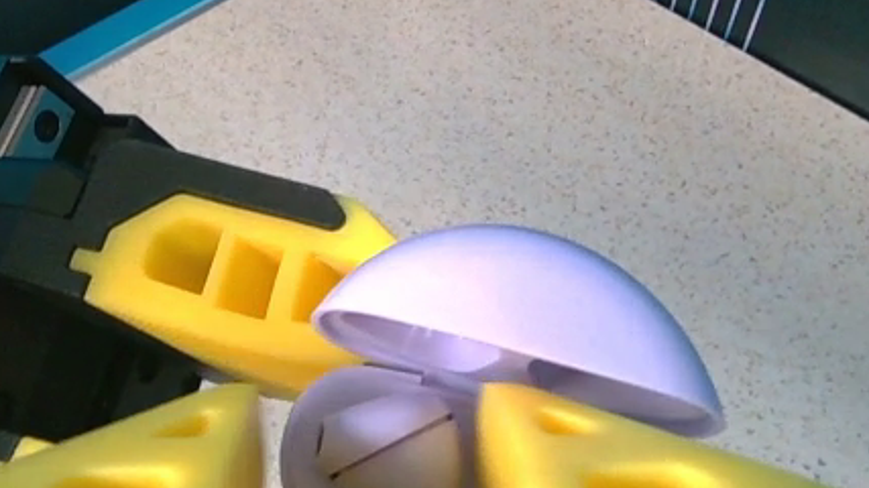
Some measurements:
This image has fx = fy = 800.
**Question:** As the picture shows it, must the lilac case at column 560, row 314 be moved right or left so that it lines up with the unmoving gripper?
**Answer:** Left.

**Question:** are the fingers sitting to the right of the lid at column 519, row 314?
**Answer:** No.

